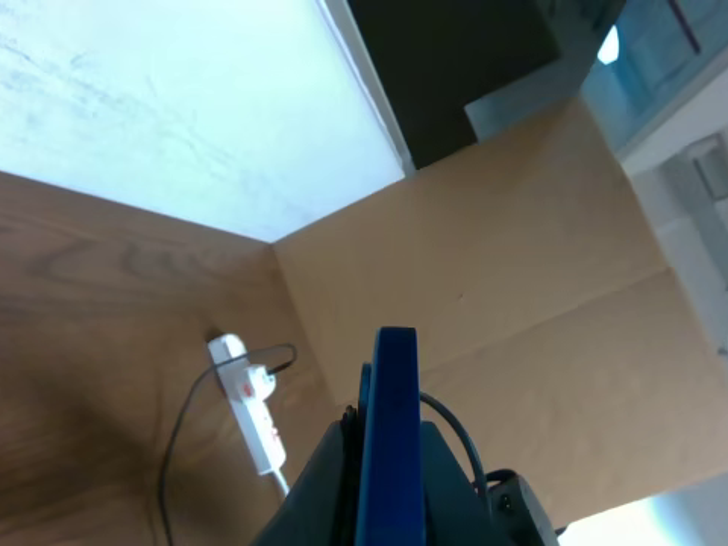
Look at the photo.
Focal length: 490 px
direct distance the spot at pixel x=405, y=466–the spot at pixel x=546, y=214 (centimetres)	101.9
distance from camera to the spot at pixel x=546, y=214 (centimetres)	100.5
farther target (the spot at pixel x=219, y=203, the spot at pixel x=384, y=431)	spot at pixel x=219, y=203
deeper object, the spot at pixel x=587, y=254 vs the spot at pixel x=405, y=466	spot at pixel x=587, y=254
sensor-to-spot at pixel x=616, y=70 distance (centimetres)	293.1
